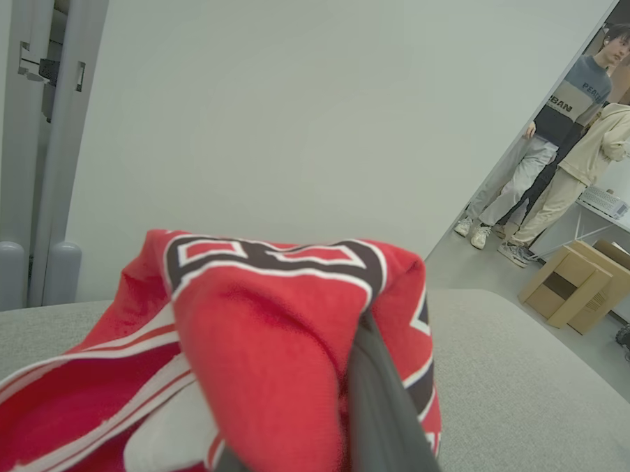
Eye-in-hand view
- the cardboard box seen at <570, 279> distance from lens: 220.1 centimetres.
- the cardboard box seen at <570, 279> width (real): 45.1 centimetres.
